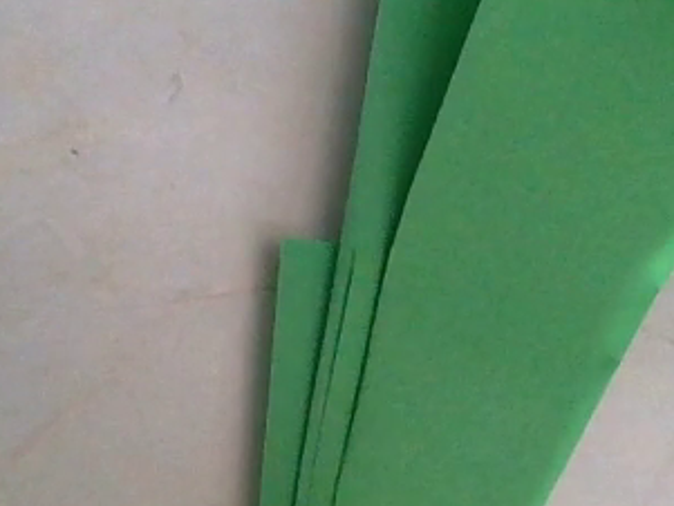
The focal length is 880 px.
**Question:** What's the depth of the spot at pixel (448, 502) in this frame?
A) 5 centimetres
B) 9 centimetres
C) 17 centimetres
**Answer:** B

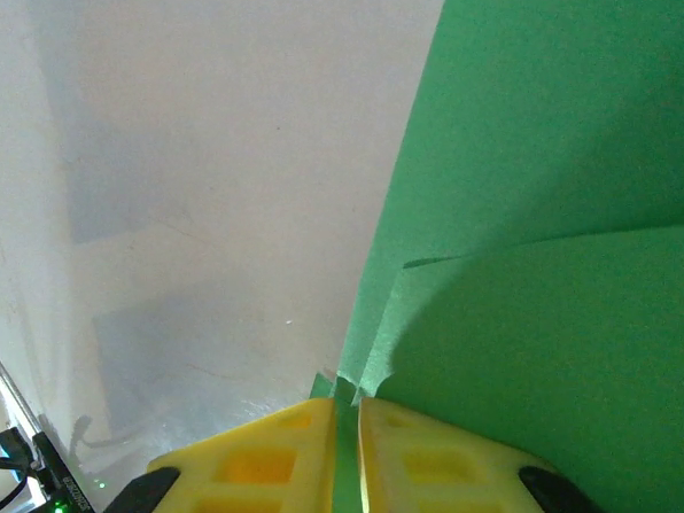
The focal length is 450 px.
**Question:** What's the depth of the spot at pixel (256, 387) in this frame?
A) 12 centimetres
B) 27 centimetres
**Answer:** A

